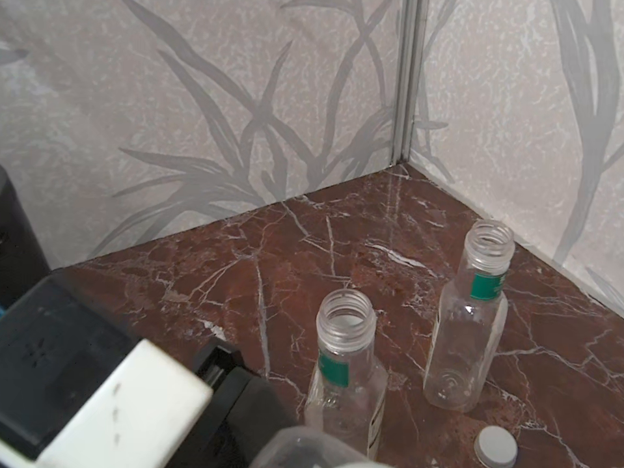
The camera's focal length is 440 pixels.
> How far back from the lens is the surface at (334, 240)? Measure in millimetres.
About 687 millimetres.
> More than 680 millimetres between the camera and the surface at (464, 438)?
no
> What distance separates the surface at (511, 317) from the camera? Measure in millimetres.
551 millimetres.
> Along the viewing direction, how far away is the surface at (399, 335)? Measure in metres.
0.536 metres.
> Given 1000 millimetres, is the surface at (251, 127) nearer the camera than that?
yes
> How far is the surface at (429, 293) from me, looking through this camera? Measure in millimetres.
About 591 millimetres.
